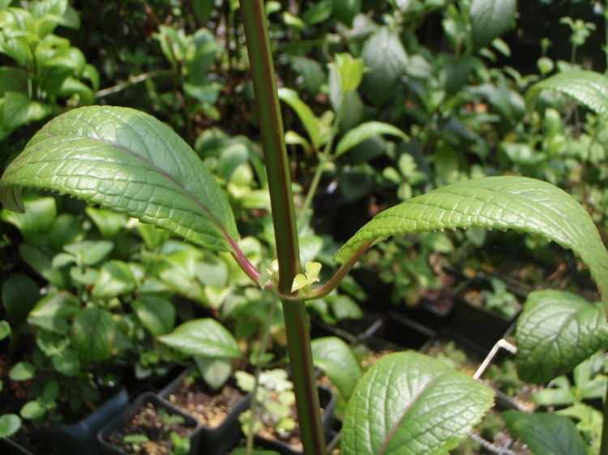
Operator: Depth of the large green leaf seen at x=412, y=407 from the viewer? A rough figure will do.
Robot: 0.51 m
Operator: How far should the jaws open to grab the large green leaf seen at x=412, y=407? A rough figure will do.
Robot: 0.06 m
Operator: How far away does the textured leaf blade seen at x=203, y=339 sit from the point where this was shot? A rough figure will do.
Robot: 0.63 m
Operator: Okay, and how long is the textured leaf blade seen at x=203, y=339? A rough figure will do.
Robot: 0.05 m
